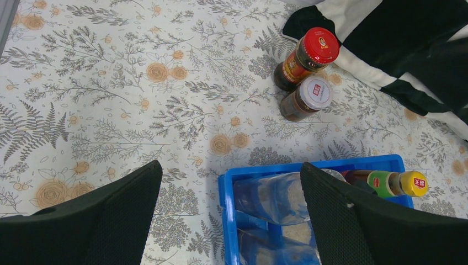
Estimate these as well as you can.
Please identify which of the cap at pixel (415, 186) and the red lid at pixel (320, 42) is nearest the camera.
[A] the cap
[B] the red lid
[A] the cap
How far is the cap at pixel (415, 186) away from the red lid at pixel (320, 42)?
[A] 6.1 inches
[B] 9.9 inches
[B] 9.9 inches
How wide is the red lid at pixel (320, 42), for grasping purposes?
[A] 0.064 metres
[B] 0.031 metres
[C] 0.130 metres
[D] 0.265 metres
[A] 0.064 metres
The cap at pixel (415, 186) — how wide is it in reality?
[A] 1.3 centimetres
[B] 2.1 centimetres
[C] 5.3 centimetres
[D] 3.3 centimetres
[D] 3.3 centimetres
